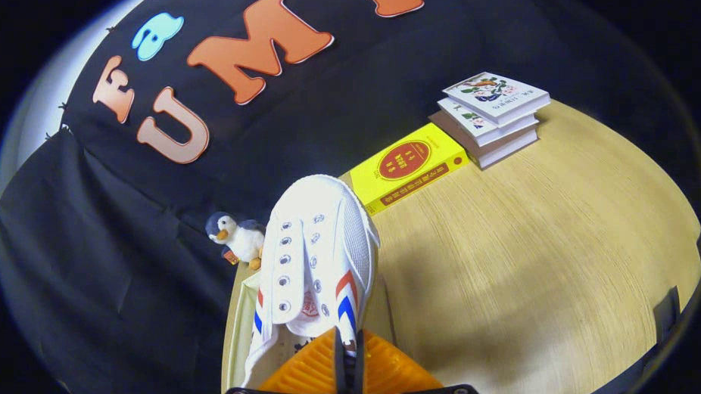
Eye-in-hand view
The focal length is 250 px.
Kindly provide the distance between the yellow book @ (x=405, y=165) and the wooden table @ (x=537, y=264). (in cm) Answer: roughly 36.7 cm
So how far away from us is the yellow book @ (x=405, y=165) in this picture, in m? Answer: roughly 0.550 m
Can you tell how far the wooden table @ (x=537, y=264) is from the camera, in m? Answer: roughly 0.261 m
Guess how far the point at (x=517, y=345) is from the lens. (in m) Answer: roughly 0.197 m
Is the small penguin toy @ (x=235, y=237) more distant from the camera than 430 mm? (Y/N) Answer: Y
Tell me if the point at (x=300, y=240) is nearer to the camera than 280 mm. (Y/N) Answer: Y
